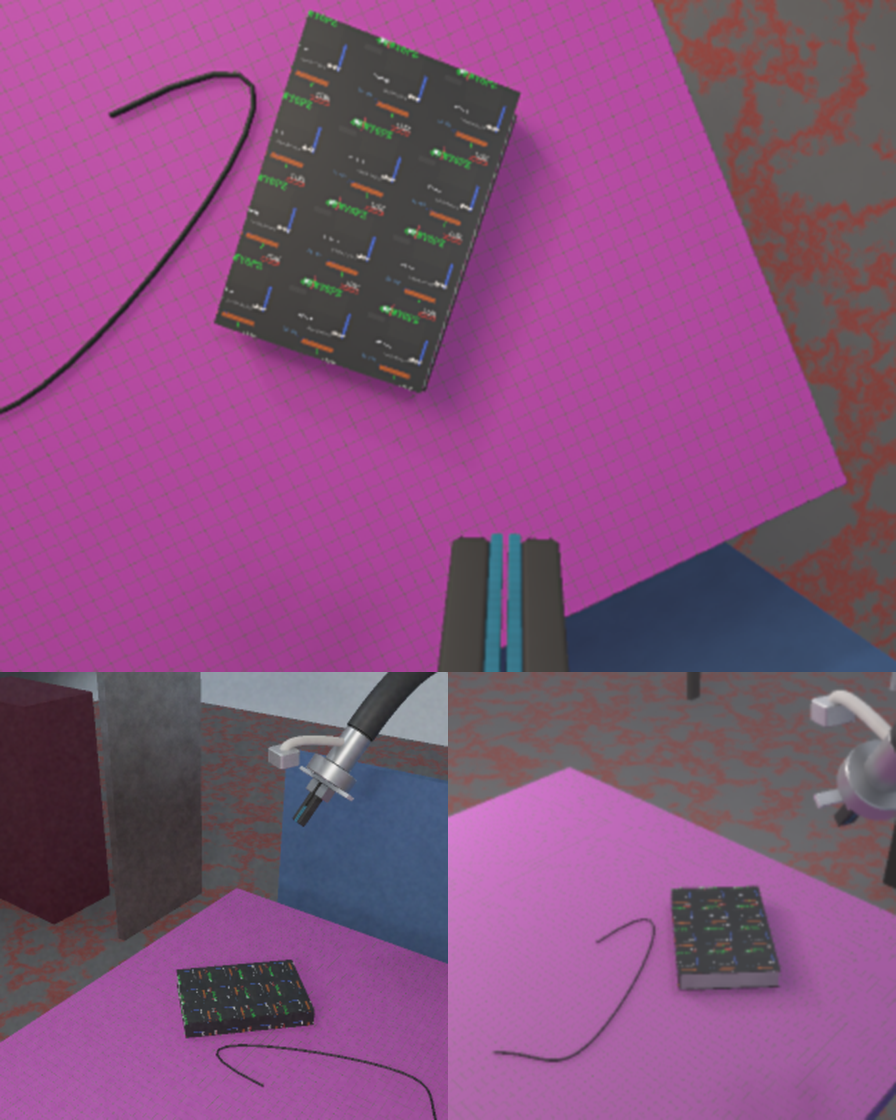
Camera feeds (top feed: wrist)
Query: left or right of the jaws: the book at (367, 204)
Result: left
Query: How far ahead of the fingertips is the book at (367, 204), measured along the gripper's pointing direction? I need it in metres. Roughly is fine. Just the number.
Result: 0.26
